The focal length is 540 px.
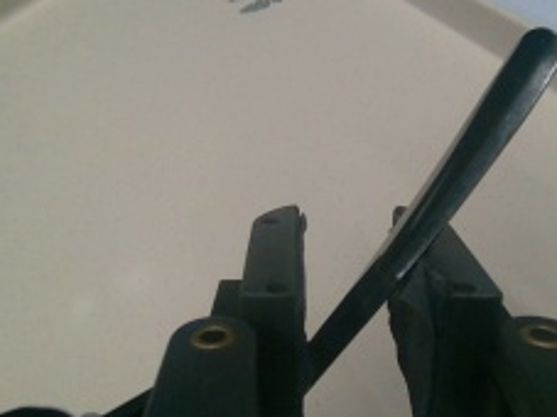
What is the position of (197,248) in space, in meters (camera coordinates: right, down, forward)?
(-0.026, 0.013, 0.174)

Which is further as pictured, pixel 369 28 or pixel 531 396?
pixel 369 28

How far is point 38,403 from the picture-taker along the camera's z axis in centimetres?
15.9

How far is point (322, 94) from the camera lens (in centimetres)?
19.7

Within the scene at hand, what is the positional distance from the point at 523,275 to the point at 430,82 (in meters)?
0.08

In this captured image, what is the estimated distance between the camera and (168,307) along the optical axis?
0.16m

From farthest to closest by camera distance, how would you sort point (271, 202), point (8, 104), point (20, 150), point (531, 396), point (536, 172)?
1. point (8, 104)
2. point (20, 150)
3. point (271, 202)
4. point (536, 172)
5. point (531, 396)

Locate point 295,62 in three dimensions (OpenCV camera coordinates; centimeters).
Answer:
(0.7, -5.7, 21.1)

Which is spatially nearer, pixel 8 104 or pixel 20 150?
pixel 20 150

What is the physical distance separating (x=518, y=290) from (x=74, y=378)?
12.9 centimetres

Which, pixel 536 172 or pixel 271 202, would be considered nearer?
pixel 536 172

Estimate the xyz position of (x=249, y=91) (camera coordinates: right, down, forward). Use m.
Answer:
(-0.011, -0.045, 0.209)

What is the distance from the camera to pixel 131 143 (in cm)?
21.3

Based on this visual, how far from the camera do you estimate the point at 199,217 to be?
7.12 inches

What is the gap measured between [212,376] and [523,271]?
10.4cm

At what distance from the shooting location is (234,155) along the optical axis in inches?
7.57

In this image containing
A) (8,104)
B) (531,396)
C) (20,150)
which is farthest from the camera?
(8,104)

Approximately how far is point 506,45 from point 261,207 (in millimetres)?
98

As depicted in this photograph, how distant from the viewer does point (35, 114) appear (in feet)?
0.80

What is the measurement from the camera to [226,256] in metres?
0.17

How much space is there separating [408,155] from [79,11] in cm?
20.8

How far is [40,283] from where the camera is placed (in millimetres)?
185

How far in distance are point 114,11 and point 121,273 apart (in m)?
0.16
